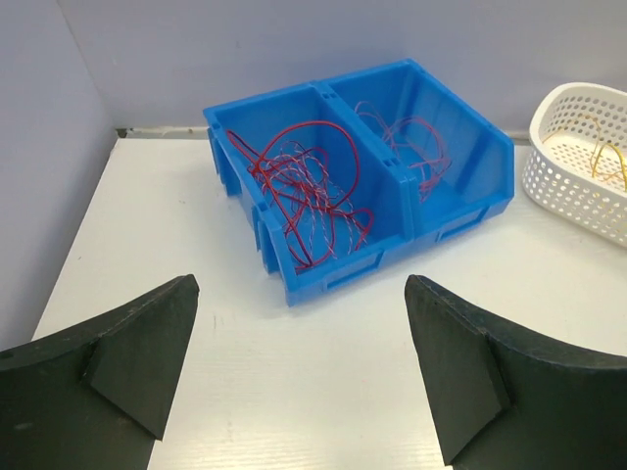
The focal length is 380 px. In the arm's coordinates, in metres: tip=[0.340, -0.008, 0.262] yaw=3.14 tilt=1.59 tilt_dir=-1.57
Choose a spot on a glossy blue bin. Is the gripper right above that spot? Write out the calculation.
Glossy blue bin: pixel (475, 190)
Spot straight below the gripper: (300, 439)
Offset right in the image: about 0.226 m
Offset up in the image: about 0.291 m
Image right, in the arm's axes = (cos(yaw), sin(yaw)) = (cos(3.14), sin(3.14)) = (-1.000, 0.002)
Image up, in the arm's axes = (-sin(yaw), cos(yaw)) = (-0.002, -1.000)
Move = offset right * image right + offset up * image up = 0.226 * (-1.000, 0.002) + 0.291 * (-0.002, -1.000) = (-0.227, -0.291) m
Target = tip + move = (0.340, -0.008) + (-0.227, -0.291) = (0.113, -0.299) m
Length of the move = sqrt((-0.227)^2 + (-0.291)^2) = 0.369 m
Lined up (within 0.02 m)? 0.369 >= 0.02, so no
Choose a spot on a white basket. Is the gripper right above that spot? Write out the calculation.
White basket: pixel (558, 180)
Spot straight below the gripper: (300, 439)
Offset right in the image: about 0.311 m
Offset up in the image: about 0.270 m
Image right, in the arm's axes = (cos(yaw), sin(yaw)) = (cos(3.14), sin(3.14)) = (-1.000, 0.002)
Image up, in the arm's axes = (-sin(yaw), cos(yaw)) = (-0.002, -1.000)
Move = offset right * image right + offset up * image up = 0.311 * (-1.000, 0.002) + 0.270 * (-0.002, -1.000) = (-0.312, -0.269) m
Target = tip + move = (0.340, -0.008) + (-0.312, -0.269) = (0.028, -0.277) m
Length of the move = sqrt((-0.312)^2 + (-0.269)^2) = 0.412 m
Lined up (within 0.02 m)? 0.412 >= 0.02, so no
